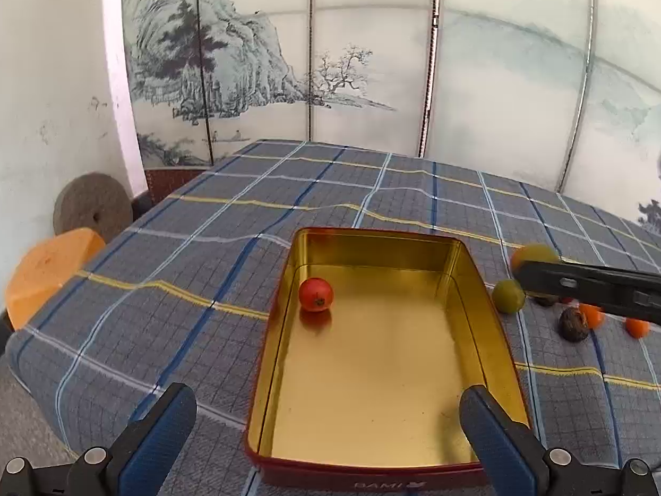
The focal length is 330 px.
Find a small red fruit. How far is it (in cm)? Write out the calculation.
Position in the image: (314, 293)
Edges: (298, 294), (333, 294)
Size in pixels = 333 − 298 = 35 px
Physical size ≈ 3.0 cm
Distance = focal length × physical size ÷ size in pixels = 330 × 3.0 ÷ 35 = 28.3 cm
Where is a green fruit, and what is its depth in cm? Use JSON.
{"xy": [509, 298], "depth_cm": 29.0}
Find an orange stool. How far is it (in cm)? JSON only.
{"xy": [54, 259], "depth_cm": 63.3}
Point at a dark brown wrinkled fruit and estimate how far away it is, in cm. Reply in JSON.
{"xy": [574, 329], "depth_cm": 26.4}
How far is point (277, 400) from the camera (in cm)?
23.2
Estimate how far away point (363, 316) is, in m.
0.299
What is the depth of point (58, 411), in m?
0.209
